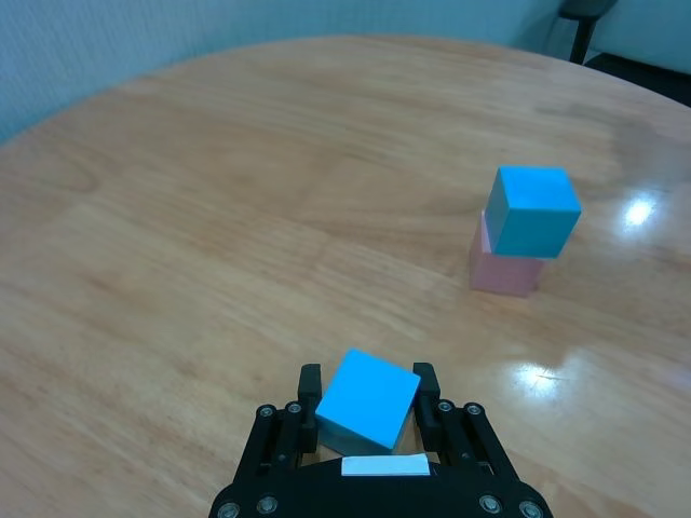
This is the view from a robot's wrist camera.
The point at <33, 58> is 4 cm above the table.
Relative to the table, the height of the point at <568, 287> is 0 cm.
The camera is 18 cm above the table.
